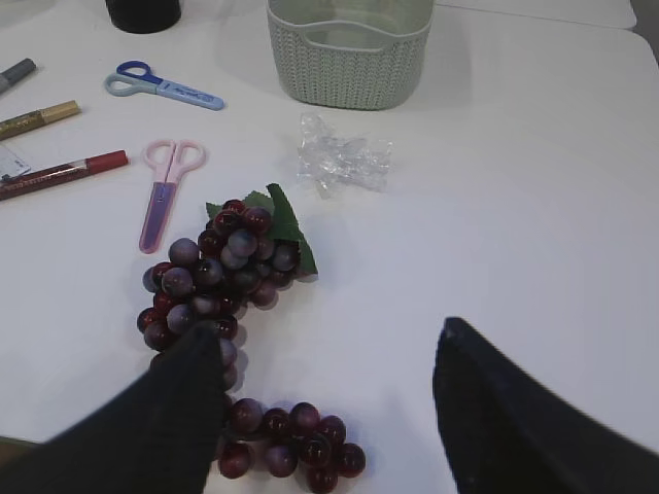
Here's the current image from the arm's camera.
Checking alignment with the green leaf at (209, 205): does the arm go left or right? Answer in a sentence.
Horizontally, the green leaf at (209, 205) is offset from the gripper to the left.
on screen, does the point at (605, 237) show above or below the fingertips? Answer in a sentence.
The point at (605, 237) appears above the fingertips in the 2D image.
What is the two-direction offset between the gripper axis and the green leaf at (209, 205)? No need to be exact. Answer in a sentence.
Aligning the claw with the green leaf at (209, 205) in the gripper frame takes 0.09 m left and 0.08 m down.
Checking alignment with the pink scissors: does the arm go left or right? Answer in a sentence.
Horizontally, the pink scissors are offset from the gripper to the left.
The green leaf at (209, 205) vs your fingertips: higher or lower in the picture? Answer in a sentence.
The green leaf at (209, 205) is higher in the picture.
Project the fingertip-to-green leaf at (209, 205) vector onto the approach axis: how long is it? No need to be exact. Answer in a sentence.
Moving straight along its axis, the tool tip reaches the level of the green leaf at (209, 205) after 0.29 m.
